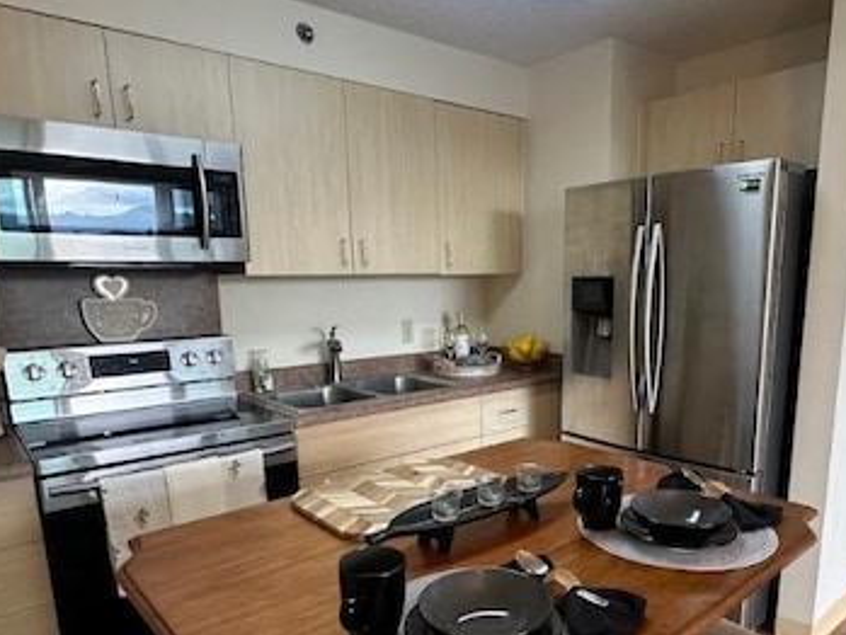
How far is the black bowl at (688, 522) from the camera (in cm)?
118.8
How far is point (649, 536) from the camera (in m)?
1.17
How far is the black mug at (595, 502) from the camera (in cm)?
122.8
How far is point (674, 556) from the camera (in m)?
1.14
